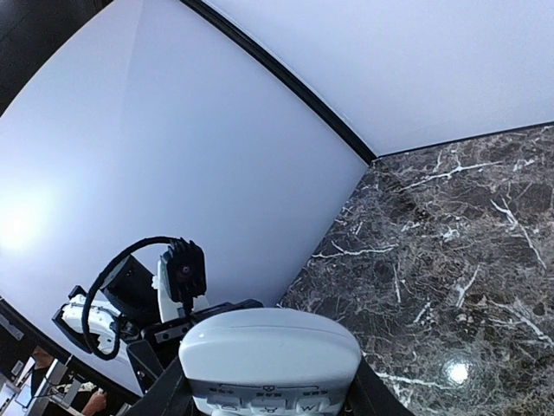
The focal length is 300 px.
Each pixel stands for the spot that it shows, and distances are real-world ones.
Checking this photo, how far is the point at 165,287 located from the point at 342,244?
0.521 m

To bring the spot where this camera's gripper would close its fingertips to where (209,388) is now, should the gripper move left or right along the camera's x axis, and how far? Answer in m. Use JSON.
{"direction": "left", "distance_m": 0.017}

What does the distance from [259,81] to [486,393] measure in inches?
33.97

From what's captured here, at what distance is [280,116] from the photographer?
0.826 meters

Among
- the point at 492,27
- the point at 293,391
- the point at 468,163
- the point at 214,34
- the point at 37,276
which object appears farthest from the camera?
the point at 214,34

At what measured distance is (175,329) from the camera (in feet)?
0.846

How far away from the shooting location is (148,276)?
320mm

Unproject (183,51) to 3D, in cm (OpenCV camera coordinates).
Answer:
(-24.1, -44.2, 73.3)

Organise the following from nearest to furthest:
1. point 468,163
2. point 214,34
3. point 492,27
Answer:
point 492,27 < point 468,163 < point 214,34

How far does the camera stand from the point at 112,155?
673mm

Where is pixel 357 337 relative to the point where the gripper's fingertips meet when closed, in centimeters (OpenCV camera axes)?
(15.1, 16.9, 36.9)

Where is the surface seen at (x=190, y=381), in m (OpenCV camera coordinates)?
(-0.022, 0.048, 0.072)

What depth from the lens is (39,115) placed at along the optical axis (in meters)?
0.600

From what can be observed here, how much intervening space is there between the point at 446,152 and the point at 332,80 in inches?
13.80

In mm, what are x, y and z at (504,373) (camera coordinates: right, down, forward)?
(263, 184, 223)

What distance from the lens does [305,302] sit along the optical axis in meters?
0.662

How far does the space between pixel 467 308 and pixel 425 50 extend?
46.5 cm

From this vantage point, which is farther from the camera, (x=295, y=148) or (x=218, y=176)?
(x=295, y=148)

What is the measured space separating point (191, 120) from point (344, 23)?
0.448 m

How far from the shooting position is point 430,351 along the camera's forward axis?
0.329m

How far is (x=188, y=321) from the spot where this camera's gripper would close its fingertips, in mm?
196

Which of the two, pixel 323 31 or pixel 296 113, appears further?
pixel 296 113

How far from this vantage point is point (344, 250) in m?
0.676

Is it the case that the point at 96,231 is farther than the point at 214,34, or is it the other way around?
the point at 214,34

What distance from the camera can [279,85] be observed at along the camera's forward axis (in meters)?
0.827

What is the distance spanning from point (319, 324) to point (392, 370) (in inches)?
1.56

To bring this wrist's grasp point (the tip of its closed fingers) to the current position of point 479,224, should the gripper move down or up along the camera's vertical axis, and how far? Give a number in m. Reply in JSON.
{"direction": "up", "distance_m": 0.028}
